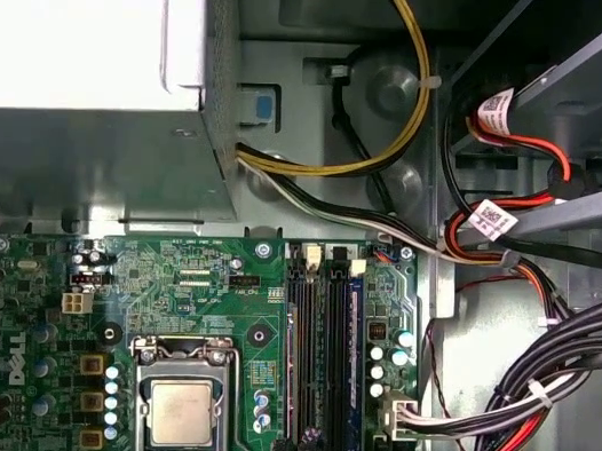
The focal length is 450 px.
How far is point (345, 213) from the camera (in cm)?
22.9
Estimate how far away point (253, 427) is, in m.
0.227
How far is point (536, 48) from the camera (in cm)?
16.4
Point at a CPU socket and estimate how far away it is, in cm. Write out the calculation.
Pixel: (183, 372)
Edge pixels: (135, 408), (229, 408)
Size in the image = 229 - 135 = 94 px
Physical size ≈ 4.6 cm
Depth = focal length · physical size / size in the image = 450 · 4.6 / 94 = 22.0 cm
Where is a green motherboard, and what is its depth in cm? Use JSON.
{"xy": [129, 371], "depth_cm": 22.6}
